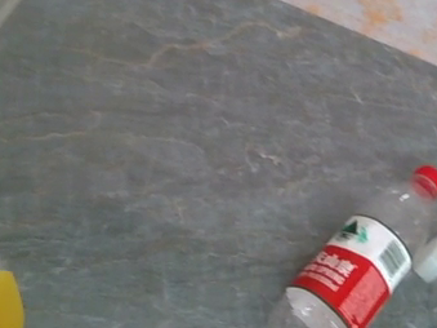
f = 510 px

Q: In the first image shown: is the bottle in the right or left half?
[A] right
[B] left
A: A
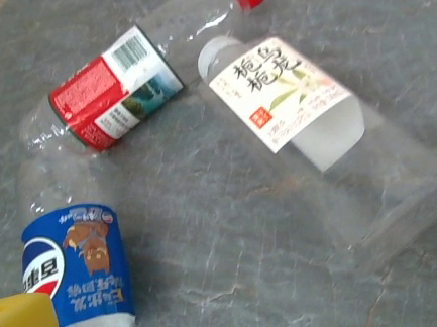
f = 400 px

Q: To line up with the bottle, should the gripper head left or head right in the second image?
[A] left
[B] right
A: A
